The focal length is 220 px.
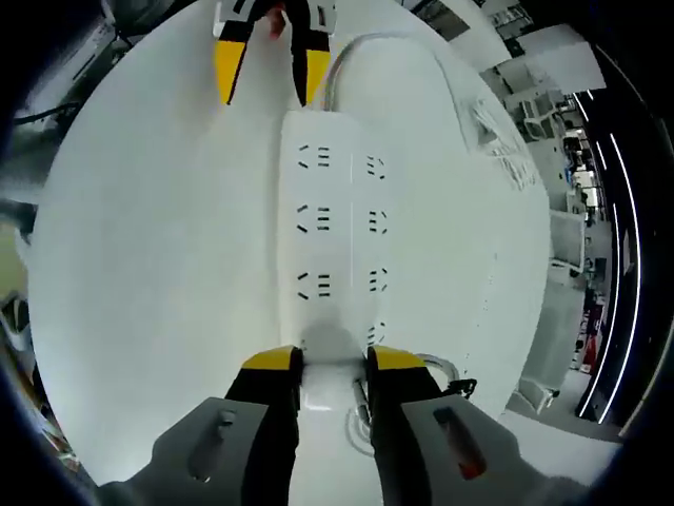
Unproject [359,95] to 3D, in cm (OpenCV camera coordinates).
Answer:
(2.6, -16.9, 19.7)

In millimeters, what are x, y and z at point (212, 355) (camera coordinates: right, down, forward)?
(-100, 85, 147)

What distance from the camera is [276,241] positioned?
0.553ft

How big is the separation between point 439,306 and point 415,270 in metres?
0.067

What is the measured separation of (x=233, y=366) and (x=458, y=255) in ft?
0.929

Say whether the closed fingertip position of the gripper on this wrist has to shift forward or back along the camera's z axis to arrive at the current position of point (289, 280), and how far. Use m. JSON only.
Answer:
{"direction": "forward", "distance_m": 0.022}

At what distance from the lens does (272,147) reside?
0.163m

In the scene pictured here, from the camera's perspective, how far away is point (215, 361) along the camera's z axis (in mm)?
148

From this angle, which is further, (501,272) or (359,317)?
(501,272)

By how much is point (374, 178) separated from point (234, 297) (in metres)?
0.143

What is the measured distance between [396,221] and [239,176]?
14.9cm

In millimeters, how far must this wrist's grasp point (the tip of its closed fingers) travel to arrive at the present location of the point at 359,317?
33

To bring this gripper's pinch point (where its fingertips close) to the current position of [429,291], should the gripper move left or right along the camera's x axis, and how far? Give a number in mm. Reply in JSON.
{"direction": "right", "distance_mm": 96}

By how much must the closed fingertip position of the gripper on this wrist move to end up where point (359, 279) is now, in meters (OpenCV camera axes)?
(0.006, -0.035, 0.031)

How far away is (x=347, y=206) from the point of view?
0.506 feet

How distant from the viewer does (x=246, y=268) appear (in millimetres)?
159

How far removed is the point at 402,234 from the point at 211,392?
0.238 m

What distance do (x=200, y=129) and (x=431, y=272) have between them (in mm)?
271

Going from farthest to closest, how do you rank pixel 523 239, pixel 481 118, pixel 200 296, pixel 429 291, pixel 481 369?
pixel 523 239
pixel 481 369
pixel 481 118
pixel 429 291
pixel 200 296

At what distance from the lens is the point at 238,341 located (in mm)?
157

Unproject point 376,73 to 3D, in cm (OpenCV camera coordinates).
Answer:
(5.0, -22.1, 20.7)

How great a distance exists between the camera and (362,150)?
16.1cm

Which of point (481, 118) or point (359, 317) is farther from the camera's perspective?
point (481, 118)

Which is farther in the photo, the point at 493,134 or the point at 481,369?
the point at 481,369

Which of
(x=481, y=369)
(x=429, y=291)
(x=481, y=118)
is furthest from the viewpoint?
(x=481, y=369)

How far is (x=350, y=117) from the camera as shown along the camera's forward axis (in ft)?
0.506

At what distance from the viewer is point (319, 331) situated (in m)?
0.150
